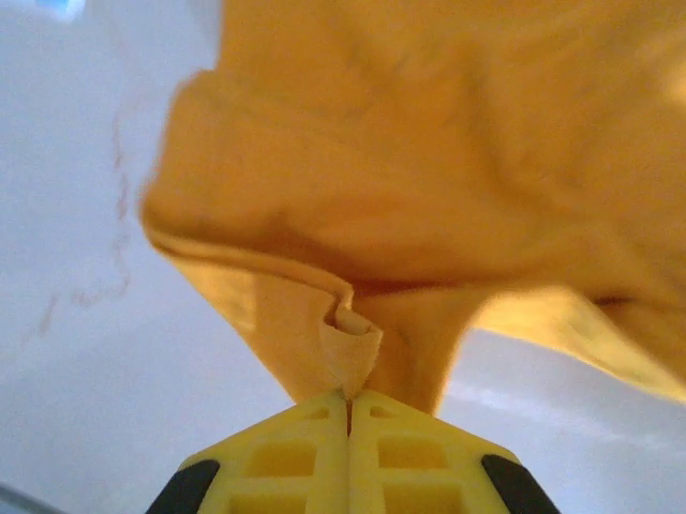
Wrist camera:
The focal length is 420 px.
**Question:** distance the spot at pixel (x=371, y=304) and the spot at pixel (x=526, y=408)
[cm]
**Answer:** 7.4

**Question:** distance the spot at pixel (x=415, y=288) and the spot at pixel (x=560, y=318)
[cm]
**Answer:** 5.1

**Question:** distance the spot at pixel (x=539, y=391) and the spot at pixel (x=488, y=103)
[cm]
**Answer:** 10.9

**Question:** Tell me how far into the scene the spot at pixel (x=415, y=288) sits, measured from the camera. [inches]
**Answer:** 6.3

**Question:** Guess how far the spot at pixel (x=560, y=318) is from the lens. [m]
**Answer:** 0.143

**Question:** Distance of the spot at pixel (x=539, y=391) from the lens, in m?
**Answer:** 0.161

